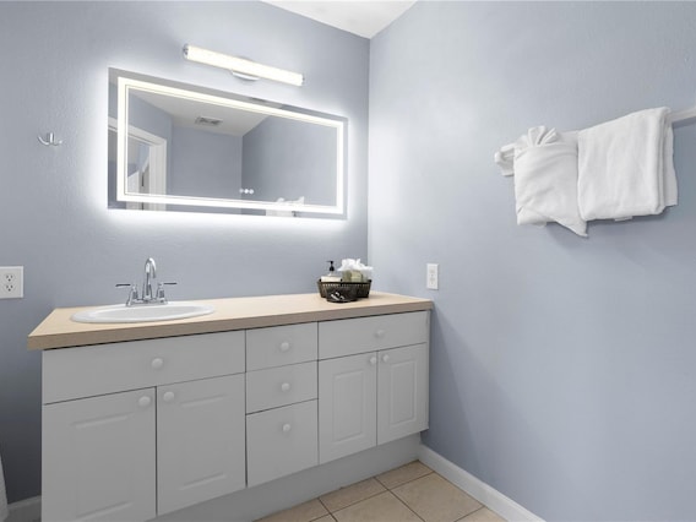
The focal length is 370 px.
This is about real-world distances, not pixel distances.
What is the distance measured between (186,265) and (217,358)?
0.64 meters

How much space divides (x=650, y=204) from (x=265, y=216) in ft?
5.26

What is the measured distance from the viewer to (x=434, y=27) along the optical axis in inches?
73.0

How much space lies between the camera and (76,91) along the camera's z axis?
1.55 meters

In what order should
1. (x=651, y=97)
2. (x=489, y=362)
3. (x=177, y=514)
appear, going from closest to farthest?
(x=651, y=97), (x=177, y=514), (x=489, y=362)

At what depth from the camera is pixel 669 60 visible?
41.8 inches

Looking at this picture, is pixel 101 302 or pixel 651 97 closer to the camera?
pixel 651 97

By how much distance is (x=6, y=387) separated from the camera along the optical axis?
1457mm

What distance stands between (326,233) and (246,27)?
3.77 ft

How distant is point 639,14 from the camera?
113cm

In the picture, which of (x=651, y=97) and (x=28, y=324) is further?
(x=28, y=324)

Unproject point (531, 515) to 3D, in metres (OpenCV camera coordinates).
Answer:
(0.70, 0.98, 1.43)

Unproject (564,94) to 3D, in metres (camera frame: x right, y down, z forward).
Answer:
(0.77, -0.59, 1.33)

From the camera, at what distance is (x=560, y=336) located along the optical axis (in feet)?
4.41

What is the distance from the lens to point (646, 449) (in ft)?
3.70

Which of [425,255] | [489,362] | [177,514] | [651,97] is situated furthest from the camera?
[425,255]

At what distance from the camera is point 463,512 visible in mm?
1556

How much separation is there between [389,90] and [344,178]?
1.84ft

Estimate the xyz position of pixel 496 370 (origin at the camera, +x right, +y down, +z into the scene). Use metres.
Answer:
(0.63, 0.46, 1.57)

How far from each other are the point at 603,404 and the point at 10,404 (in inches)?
85.4

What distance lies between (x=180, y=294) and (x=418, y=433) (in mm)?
1396

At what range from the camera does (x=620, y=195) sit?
108cm

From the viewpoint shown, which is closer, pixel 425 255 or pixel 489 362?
pixel 489 362
